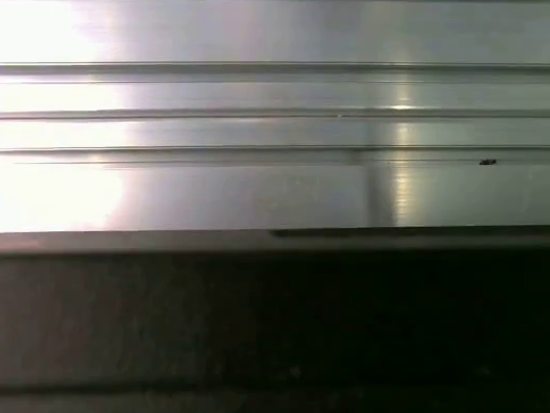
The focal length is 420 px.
From where this photo was taken, how far away is pixel [161, 148]? [centimetres] Digits only.
Answer:
20.1
Depth estimate for pixel [61, 222], please. [centimetres] Digits only.
Answer:
20.0
From this vantage point, how far off is pixel [284, 89]? [centimetres] Digits only.
Answer:
20.2
In this image, is pixel [393, 215] over 10 centimetres away from the camera?
Answer:
Yes
dist pixel [61, 222] to pixel [284, 89]? [centimetres] Digits only.
Answer:
12.6
camera to pixel [399, 31] distance pls
[centimetres] Digits only.
Answer:
20.4
For the log: distance between pixel [479, 208] and pixel [399, 31]? [centimetres] Digits only.
Answer:
9.6
Tell me how far it is between pixel [211, 82] and pixel [393, 215]. [centimetres] Digits only.
Answer:
11.0
